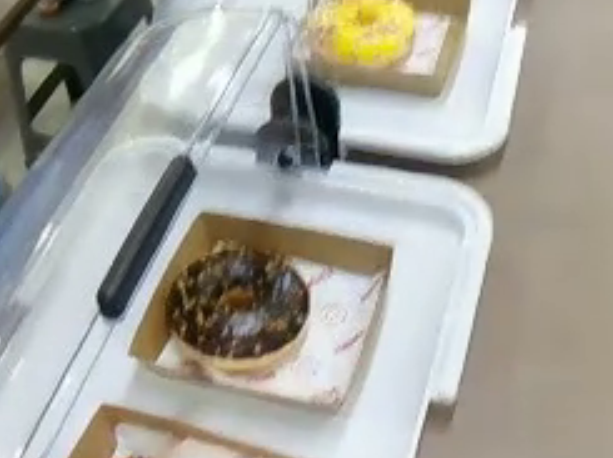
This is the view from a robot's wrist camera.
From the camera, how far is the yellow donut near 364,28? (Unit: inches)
I'd estimate 30.3 in.
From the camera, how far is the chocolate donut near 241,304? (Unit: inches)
I'd estimate 22.6 in.
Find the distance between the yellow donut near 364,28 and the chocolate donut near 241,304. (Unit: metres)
Approximately 0.302 m.
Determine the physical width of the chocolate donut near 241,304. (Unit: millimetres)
I'd put it at 92 mm.
